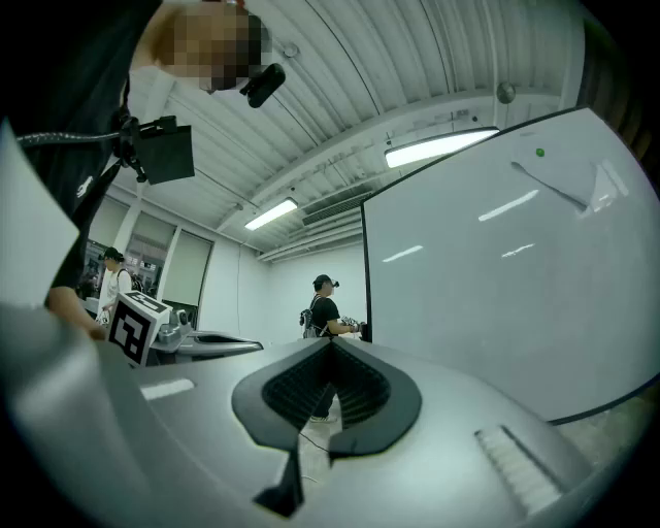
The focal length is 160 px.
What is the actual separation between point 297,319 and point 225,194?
289.2cm

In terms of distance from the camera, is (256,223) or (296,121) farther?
(256,223)

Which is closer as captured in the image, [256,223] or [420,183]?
[420,183]

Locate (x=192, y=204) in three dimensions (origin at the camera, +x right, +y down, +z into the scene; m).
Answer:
(-2.661, -1.091, 2.289)

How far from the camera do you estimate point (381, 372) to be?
2.51 inches

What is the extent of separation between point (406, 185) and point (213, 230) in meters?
3.87

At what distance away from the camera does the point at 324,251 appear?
138.03 inches

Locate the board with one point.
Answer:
(504,290)

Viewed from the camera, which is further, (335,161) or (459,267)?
(335,161)

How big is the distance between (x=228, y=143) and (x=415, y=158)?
2.08 meters

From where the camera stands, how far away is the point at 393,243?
1.829 feet

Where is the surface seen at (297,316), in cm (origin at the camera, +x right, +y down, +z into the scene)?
(-76.8, 124.5, 338.8)

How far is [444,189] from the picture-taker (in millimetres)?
438

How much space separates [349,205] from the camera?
2222mm

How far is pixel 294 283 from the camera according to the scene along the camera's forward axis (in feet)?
12.18

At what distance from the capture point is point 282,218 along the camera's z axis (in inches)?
112.43

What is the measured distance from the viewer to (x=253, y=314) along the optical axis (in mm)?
3642

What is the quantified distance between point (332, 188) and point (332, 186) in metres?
0.04
